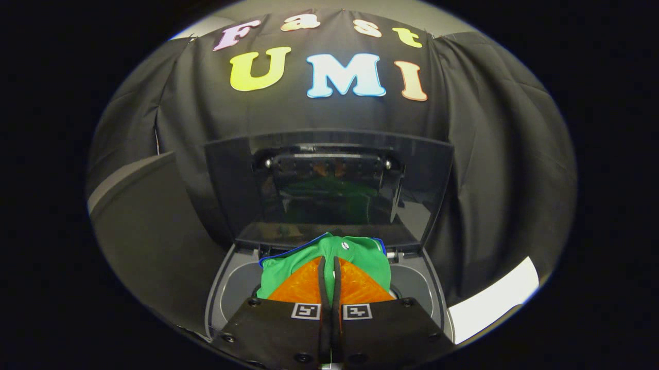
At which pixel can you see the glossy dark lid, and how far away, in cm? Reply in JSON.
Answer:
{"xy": [427, 180], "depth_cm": 20.2}

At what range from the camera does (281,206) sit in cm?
21.8

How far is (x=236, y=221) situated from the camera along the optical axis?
23.0cm

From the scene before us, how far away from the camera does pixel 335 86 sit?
1.990 ft

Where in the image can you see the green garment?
(356, 257)

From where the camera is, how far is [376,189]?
0.683 ft

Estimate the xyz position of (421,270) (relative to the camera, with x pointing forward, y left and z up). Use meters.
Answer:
(0.220, -0.144, -0.146)

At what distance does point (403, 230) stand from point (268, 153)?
0.231 metres

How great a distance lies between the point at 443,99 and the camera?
23.84 inches

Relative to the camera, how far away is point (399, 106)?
0.659m

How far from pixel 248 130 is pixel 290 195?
24.95 inches

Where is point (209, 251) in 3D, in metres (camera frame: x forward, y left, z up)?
(0.748, 0.745, -0.407)

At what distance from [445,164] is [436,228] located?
30.66 inches

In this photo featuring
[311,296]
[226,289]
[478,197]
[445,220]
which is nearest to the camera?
[311,296]

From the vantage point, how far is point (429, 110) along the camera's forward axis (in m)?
0.680

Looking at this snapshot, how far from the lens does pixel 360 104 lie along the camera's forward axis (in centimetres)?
64.6

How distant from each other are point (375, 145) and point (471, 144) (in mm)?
721

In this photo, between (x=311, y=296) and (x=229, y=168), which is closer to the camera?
(x=311, y=296)

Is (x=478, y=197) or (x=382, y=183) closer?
(x=382, y=183)

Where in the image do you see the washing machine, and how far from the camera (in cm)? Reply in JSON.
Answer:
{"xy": [232, 287], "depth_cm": 18.9}
